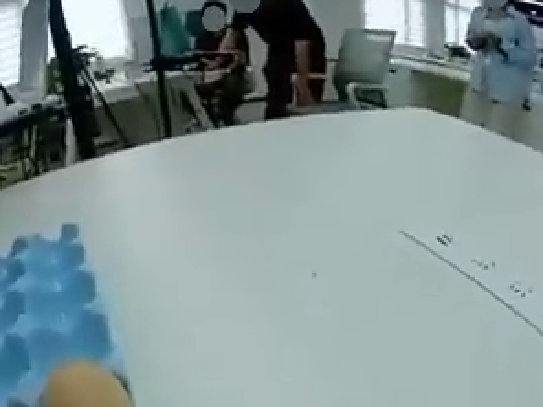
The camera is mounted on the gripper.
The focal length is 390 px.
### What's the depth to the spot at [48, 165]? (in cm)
Approximately 202.0 cm.

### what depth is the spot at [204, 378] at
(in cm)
Depth: 19.1 cm.

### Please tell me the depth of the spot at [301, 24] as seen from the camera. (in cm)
Maybe 215.0 cm.

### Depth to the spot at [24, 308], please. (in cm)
19.5 cm, roughly.

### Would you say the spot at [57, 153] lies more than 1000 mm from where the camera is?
Yes

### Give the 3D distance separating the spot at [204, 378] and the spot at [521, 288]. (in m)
0.262 m or so.

